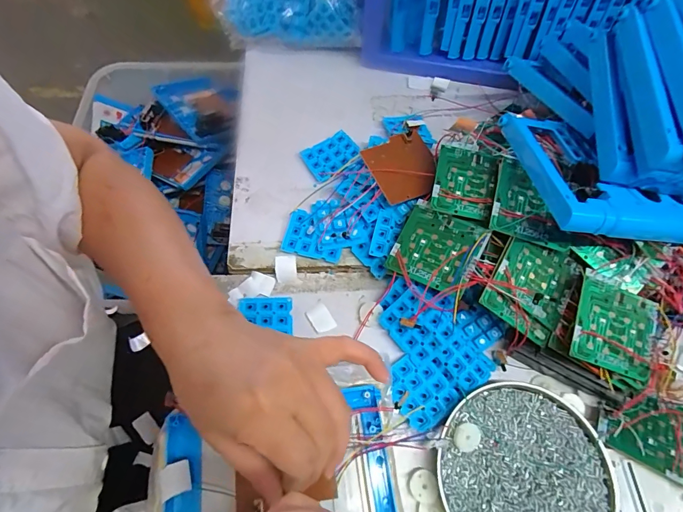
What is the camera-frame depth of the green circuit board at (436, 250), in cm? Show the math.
Edges: (400, 233), (474, 265)
Physical span parallel to the image plane ≈ 7.2 cm
Apparent span = √((474 - 400)² + (265 - 233)²) = 81 px
Focal length ≈ 380 px
Distance from the camera = focal length × physical span / apparent span = 380 × 7.2 / 81 = 33.8 cm
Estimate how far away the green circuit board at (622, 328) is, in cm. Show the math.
Edges: (576, 315), (652, 342)
Physical span parallel to the image plane ≈ 6.6 cm
Apparent span = √((652 - 576)² + (342 - 315)²) = 81 px
Distance from the camera = focal length × physical span / apparent span = 380 × 6.6 / 81 = 31.0 cm
